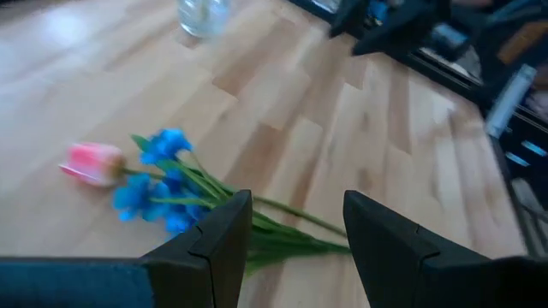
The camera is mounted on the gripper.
Is there more horizontal room between the green leaf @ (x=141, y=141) and the left edge of the photo than between it and the right edge?
no

Viewed in portrait after a clockwise quarter-turn, does the pink bud lie toward the bottom or top?
top

If the hand sits mid-frame, which side of it, right or left, has less room to spare because of the pink bud?
left

